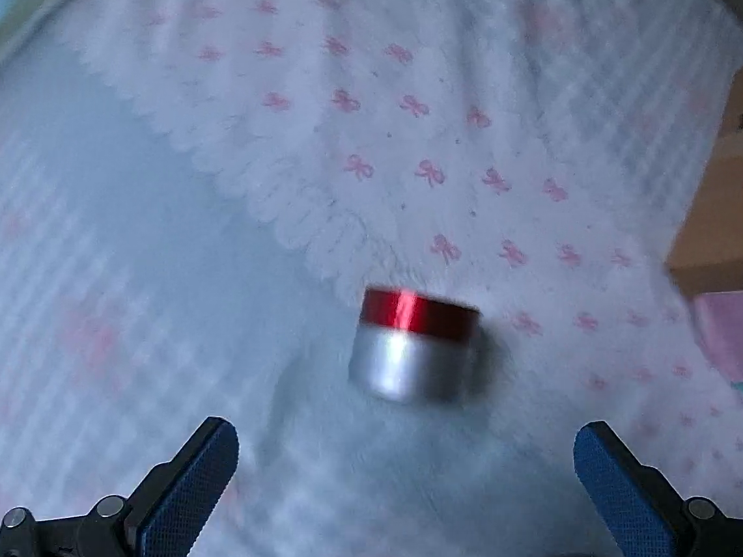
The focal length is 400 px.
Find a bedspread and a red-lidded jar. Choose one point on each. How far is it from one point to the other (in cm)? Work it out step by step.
Bedspread: at (343, 107), depth: about 18.9 cm
Red-lidded jar: at (415, 344), depth: about 14.9 cm
Gap in the image plane: about 12.7 cm
Depth gap = 18.9 - 14.9 = 4.0 cm
Straight-line distance = sqrt(gap in the image plane^2 + depth gap^2) = sqrt(12.7^2 + 4.0^2) = 13.3 cm
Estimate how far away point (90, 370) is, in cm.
16.1
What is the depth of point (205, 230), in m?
0.176
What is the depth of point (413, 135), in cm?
19.6
